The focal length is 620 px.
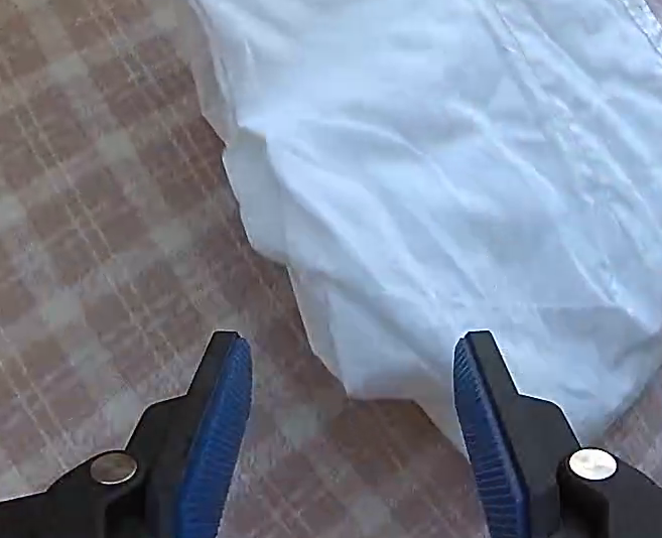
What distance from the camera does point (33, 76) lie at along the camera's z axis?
0.688 feet

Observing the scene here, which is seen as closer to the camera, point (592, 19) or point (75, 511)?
point (75, 511)

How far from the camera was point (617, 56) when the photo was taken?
0.227 m

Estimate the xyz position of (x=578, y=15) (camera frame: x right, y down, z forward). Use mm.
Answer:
(104, -103, 226)

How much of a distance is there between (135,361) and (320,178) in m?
0.088

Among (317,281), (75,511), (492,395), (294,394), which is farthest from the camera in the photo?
(294,394)

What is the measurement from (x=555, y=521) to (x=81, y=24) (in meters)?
0.235

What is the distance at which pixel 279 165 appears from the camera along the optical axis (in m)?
0.168

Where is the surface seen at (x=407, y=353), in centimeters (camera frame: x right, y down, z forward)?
(2.1, 2.4, 17.0)

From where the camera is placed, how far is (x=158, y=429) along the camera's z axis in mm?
90

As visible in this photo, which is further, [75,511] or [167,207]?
[167,207]

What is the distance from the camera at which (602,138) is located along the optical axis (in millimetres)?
211

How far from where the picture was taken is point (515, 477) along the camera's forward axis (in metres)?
0.080

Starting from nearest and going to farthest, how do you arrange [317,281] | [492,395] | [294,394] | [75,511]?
[75,511]
[492,395]
[317,281]
[294,394]

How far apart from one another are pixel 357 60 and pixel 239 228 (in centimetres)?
7.3

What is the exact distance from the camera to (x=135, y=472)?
0.079 m

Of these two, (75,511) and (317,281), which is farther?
(317,281)

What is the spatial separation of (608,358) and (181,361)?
143 mm

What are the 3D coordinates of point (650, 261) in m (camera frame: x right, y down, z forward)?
(0.115, 0.000, 0.204)

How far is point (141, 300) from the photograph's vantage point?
0.204m

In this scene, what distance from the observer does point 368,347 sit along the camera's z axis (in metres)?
0.171

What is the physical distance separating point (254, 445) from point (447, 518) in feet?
0.252

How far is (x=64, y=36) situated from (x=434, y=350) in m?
0.182
